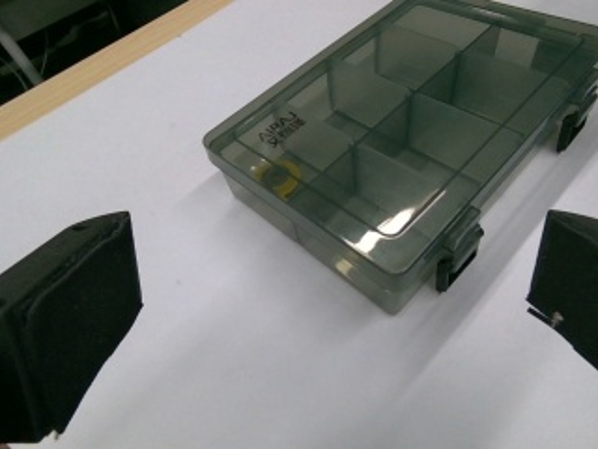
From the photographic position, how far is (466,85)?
0.816ft

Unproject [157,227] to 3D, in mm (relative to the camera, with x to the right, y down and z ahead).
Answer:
(-87, 2, 251)

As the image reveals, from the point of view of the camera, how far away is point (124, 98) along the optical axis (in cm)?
34.3

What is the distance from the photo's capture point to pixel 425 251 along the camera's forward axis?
0.530 feet

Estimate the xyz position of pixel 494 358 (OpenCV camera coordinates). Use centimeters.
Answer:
(8.5, 5.8, 17.5)

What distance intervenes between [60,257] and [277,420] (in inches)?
5.26

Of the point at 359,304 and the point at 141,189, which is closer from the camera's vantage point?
the point at 359,304

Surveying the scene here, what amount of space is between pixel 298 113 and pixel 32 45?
1.713 meters

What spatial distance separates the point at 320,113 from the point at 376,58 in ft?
0.189

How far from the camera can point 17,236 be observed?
0.265 m

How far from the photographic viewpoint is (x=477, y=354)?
177mm

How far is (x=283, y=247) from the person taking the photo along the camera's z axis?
0.227 meters

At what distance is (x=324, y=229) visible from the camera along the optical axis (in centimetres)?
17.6

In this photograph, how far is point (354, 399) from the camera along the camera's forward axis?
0.174m

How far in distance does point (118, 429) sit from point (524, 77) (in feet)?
0.886

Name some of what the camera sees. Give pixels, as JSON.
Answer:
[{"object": "small yellow ring", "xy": [273, 178]}]

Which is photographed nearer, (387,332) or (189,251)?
(387,332)

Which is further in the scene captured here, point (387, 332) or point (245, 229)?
point (245, 229)
